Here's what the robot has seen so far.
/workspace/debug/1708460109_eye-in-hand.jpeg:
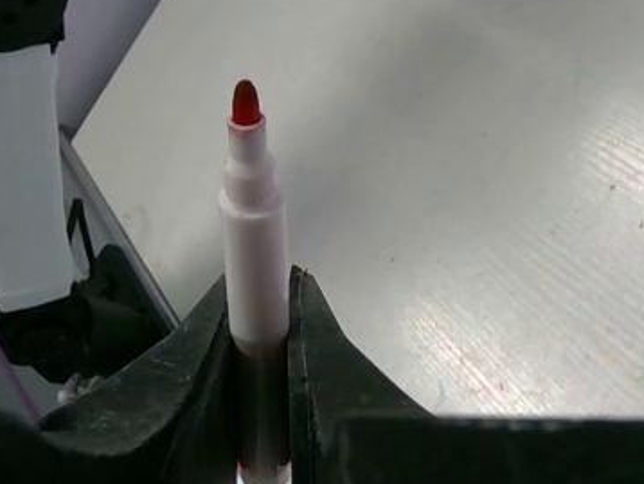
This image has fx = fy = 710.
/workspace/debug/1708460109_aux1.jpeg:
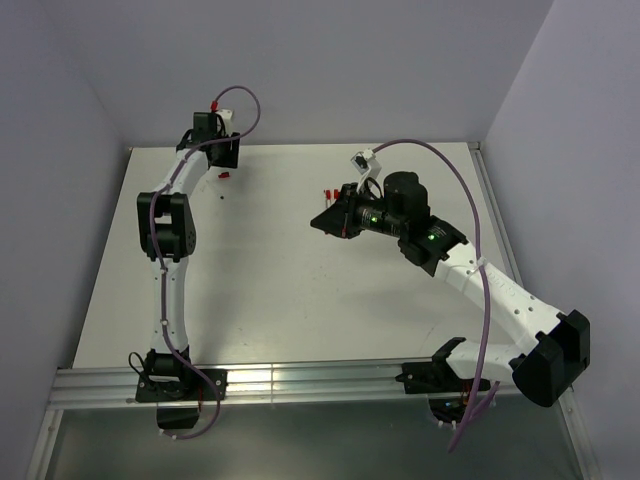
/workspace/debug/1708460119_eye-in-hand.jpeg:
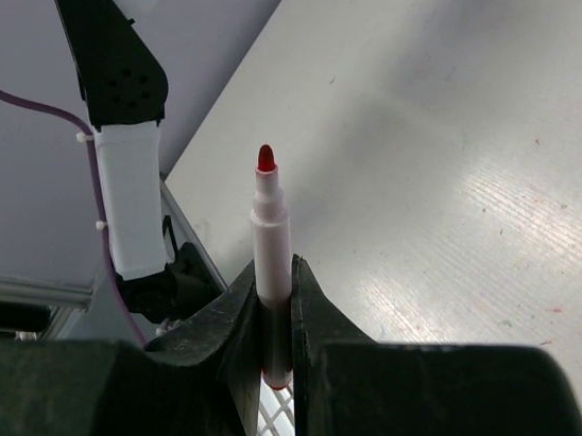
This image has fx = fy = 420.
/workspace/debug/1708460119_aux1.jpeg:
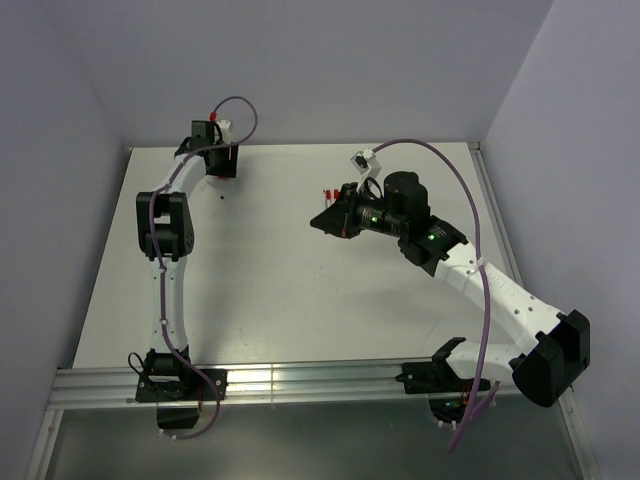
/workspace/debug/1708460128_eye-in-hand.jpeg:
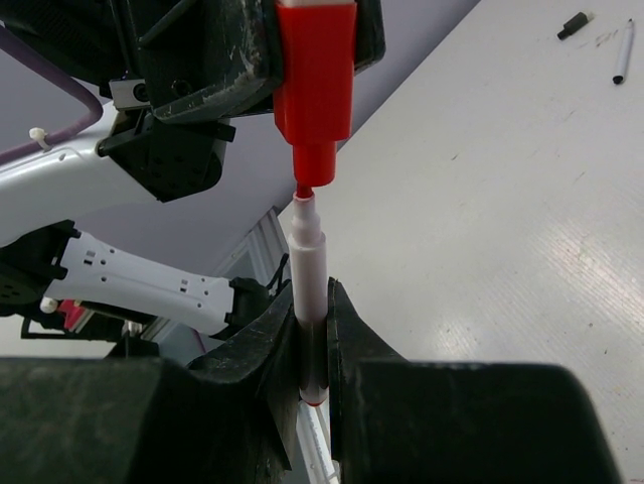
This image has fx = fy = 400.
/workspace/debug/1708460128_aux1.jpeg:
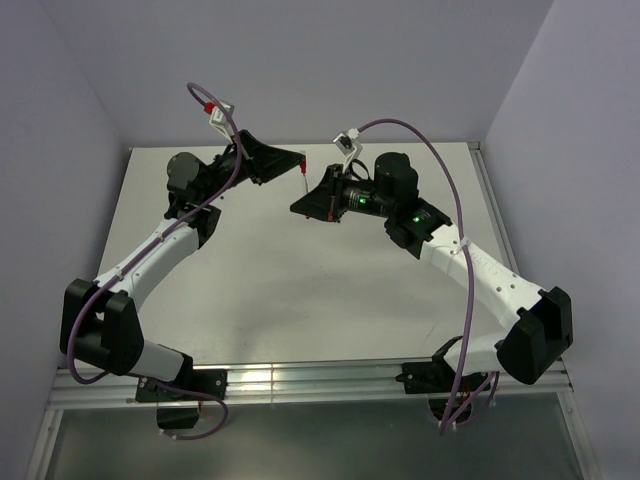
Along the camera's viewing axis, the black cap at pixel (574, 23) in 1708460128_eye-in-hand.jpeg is 49.7 cm out.
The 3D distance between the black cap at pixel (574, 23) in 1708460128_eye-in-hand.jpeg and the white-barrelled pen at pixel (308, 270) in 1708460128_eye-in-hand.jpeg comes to 58.0 cm.
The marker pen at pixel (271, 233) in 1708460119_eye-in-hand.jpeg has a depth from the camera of 9.6 cm.
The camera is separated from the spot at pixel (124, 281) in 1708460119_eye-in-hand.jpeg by 48.0 cm.
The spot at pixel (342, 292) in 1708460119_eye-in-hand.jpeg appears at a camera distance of 46.3 cm.
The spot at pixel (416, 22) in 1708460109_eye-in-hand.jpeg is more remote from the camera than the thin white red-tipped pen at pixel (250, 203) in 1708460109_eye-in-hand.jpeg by 41.1 cm.
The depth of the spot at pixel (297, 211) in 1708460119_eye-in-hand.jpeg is 53.9 cm.
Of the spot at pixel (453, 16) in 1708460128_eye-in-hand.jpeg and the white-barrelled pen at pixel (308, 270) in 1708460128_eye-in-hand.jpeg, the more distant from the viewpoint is the spot at pixel (453, 16) in 1708460128_eye-in-hand.jpeg.
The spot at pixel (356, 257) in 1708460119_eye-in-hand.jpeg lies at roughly 46.3 cm from the camera.
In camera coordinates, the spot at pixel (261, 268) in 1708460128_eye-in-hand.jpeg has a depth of 75.7 cm.
